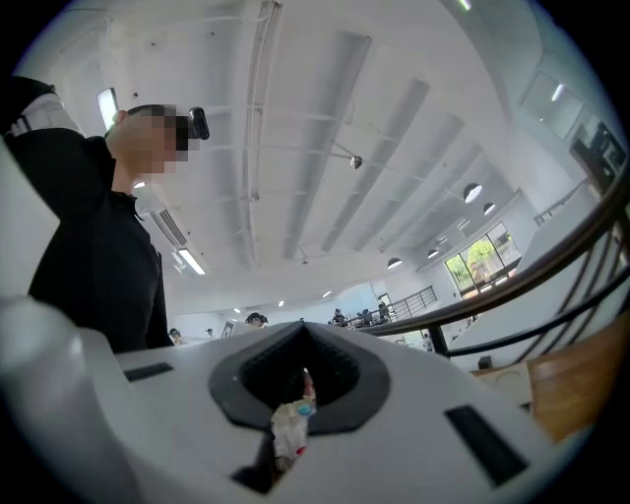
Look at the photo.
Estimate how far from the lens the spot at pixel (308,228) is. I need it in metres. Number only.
4.250
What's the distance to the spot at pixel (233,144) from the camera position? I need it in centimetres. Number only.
170.5
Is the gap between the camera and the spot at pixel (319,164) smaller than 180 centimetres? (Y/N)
N.
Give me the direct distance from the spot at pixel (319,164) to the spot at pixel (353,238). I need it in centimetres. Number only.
355.2
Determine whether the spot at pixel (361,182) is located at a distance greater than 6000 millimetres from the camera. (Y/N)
N.
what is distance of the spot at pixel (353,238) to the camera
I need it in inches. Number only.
220.0
